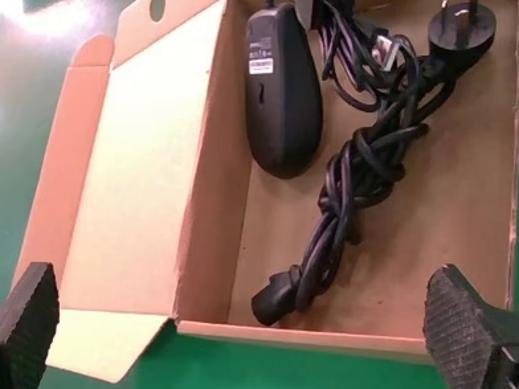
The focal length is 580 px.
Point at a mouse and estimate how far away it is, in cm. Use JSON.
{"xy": [281, 77], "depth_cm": 36.1}
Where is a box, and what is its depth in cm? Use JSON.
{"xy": [168, 226], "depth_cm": 38.6}
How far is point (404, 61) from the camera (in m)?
0.328
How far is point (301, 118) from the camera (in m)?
0.362
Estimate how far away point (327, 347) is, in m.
0.307
